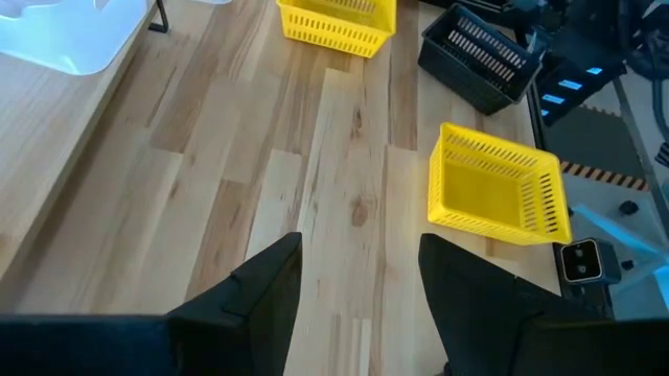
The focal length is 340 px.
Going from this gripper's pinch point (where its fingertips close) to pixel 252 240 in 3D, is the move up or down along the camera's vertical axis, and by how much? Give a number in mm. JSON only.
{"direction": "down", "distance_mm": 31}

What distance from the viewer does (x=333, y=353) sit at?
0.314 meters

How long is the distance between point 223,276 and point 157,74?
0.250 meters

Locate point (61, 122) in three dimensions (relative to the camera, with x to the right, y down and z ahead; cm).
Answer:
(-24.5, -6.1, 29.7)

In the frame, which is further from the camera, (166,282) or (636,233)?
(636,233)

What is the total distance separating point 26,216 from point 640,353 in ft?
1.165

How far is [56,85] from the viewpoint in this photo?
31.0cm

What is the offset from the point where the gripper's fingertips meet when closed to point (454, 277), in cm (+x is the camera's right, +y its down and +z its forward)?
(1.9, 0.2, -2.6)

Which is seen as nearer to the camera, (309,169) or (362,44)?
(309,169)

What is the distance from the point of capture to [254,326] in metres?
0.058

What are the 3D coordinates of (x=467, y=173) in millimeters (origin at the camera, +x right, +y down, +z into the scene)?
(169, -22, 437)

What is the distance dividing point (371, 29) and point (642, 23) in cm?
27.3

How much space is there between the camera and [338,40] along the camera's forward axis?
0.455 m

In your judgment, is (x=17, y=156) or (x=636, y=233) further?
(x=636, y=233)

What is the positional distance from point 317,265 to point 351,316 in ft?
0.197

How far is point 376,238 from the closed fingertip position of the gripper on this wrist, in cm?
26.7

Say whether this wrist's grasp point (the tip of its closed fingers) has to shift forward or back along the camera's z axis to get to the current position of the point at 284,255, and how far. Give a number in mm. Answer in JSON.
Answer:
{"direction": "back", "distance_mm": 23}

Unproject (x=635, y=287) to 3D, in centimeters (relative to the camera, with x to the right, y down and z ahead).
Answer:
(93.0, 30.1, 104.5)

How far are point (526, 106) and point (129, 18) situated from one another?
540 mm

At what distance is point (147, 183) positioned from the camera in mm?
338

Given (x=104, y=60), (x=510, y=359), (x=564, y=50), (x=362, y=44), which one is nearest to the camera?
(x=510, y=359)

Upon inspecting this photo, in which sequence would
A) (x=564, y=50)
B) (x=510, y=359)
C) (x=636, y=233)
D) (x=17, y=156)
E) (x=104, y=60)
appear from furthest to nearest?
(x=636, y=233)
(x=564, y=50)
(x=104, y=60)
(x=17, y=156)
(x=510, y=359)

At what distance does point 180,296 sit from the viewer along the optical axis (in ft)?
0.997

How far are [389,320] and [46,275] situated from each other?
1.020ft

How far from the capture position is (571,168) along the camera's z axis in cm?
165.1

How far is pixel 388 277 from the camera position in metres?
0.357

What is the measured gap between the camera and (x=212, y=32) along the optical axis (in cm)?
43.8
